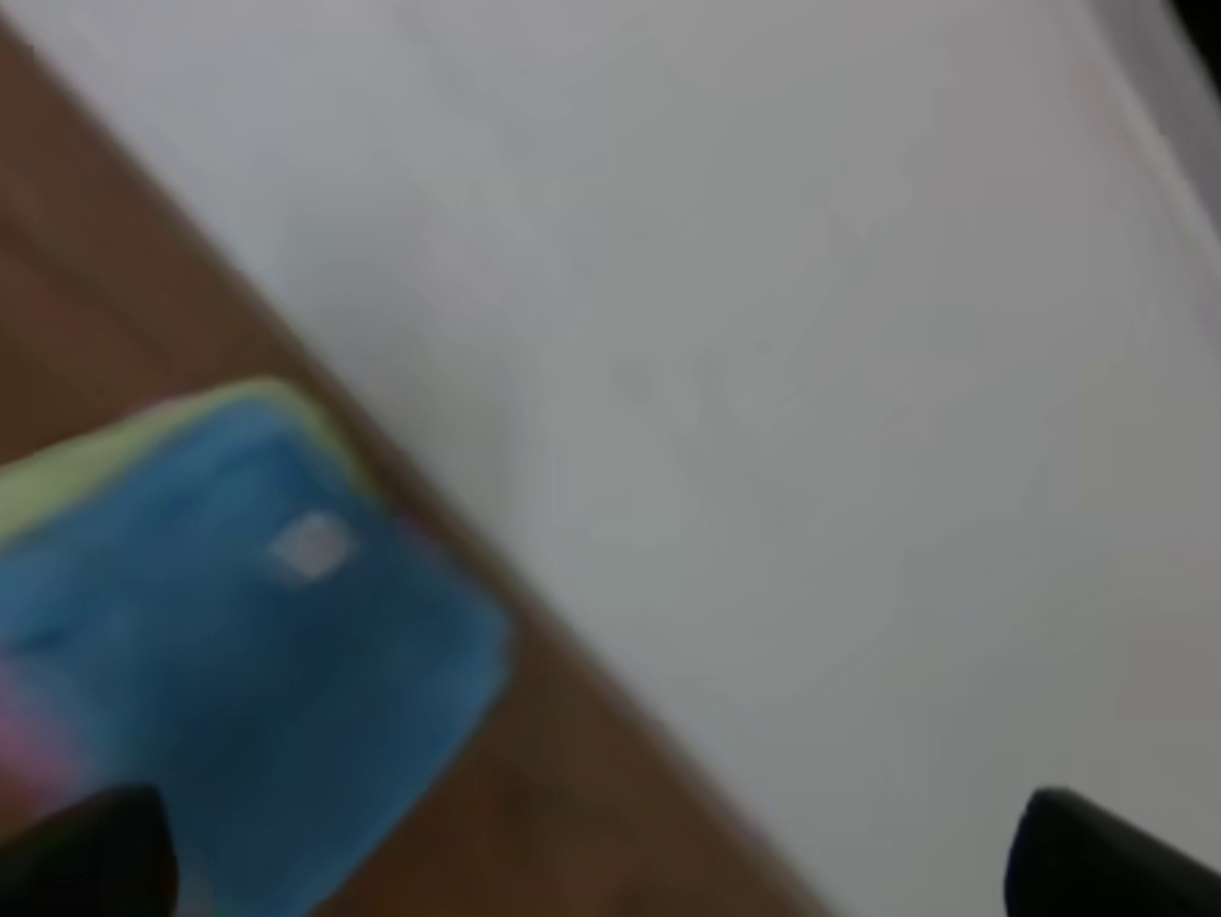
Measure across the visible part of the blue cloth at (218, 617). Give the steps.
Actual size: about 15.5 cm
Edges: (115, 482), (384, 833)
Apparent size = sqrt((384 - 115)^2 + (833 - 482)^2) = 442 px
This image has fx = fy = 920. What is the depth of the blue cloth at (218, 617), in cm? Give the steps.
Distance from the camera = focal length * actual size / apparent size = 920 * 15.5 / 442 = 32.3 cm
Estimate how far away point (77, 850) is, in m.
0.08
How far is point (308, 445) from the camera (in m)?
0.37
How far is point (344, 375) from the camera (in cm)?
50.7
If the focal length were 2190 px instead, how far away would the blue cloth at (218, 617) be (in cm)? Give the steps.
Distance from the camera = focal length * actual size / apparent size = 2190 * 15.5 / 442 = 76.8 cm
